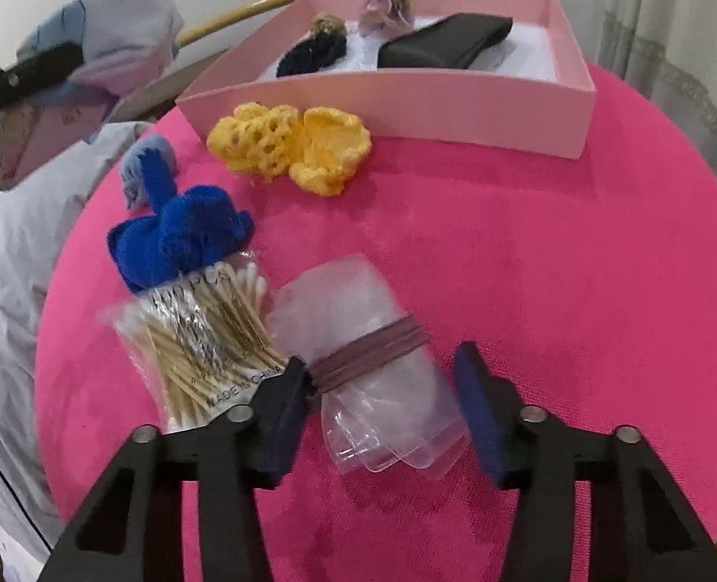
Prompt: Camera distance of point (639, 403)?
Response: roughly 94 mm

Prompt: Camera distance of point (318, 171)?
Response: roughly 160 mm

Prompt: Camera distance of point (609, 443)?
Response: roughly 61 mm

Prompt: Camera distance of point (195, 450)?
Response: roughly 71 mm

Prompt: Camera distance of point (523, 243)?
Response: roughly 136 mm

